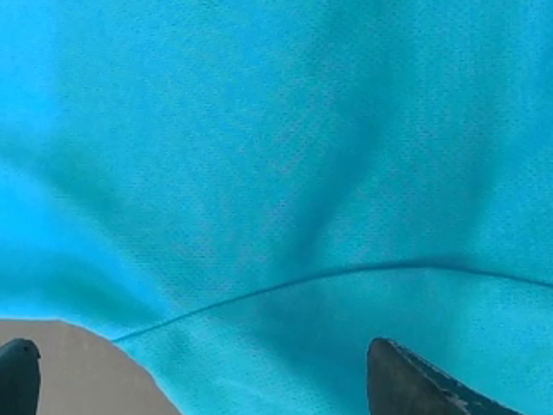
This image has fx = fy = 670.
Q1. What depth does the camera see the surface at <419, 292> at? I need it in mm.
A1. It's about 206 mm away.

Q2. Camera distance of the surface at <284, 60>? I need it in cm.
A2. Roughly 20.4 cm.

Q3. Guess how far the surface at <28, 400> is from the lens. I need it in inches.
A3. Its depth is about 5.2 in.

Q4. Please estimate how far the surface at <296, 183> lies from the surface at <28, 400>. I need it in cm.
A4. About 10.7 cm, straight-line.

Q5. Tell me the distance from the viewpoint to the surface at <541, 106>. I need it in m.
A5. Somewhere near 0.189 m.

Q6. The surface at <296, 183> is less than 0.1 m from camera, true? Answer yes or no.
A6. no

